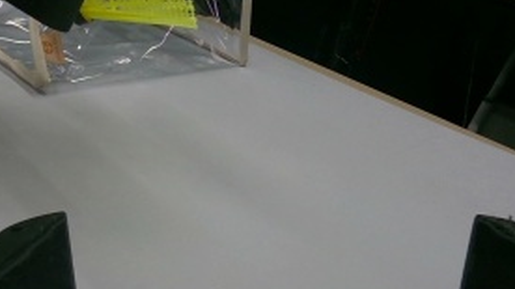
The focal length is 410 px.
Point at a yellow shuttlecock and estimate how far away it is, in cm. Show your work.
Pixel: (152, 2)
Endpoints: (84, 3), (191, 3)
Span in pixels = 191 − 84 = 107 px
Real span ≈ 5.6 cm
Distance = focal length × real span / span in pixels = 410 × 5.6 / 107 = 21.5 cm
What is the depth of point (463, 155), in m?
0.38
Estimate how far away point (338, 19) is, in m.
1.86
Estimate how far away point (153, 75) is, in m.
0.41
